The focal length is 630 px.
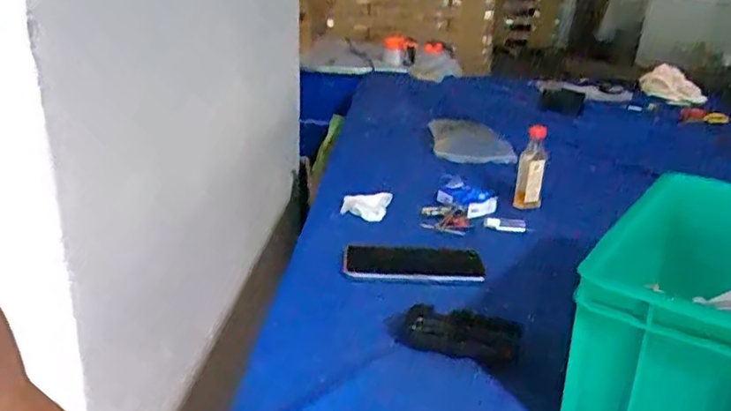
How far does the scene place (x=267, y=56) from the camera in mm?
1253

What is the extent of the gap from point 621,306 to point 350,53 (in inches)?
66.05

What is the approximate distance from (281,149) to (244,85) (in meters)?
0.20

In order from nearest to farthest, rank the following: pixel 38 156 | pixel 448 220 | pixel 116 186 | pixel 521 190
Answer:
pixel 38 156, pixel 448 220, pixel 521 190, pixel 116 186

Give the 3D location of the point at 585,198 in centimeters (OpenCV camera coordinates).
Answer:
(32.9, -1.0, 94.7)

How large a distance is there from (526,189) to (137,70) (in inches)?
34.09

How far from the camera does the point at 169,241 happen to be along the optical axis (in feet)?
4.42

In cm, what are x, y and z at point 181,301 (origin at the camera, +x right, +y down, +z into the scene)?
(-38.1, 19.8, 131.1)

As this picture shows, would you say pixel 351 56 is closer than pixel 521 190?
No

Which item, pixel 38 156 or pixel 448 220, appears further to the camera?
pixel 448 220

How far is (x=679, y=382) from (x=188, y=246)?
1152mm

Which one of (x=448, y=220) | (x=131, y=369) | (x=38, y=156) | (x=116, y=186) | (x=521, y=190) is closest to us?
(x=38, y=156)

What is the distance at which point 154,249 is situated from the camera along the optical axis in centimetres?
133.9

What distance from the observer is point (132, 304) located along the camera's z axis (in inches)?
50.39

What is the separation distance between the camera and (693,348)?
1.353 feet

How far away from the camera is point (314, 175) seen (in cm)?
156.8

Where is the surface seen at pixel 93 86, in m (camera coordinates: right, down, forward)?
(-0.590, -0.257, 1.372)

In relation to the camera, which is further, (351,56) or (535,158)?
(351,56)

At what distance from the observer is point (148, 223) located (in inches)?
54.84

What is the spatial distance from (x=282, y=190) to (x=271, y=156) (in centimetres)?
8.1

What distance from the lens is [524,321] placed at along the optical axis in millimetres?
651

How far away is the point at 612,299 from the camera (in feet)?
1.39

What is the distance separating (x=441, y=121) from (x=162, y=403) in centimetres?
76.8
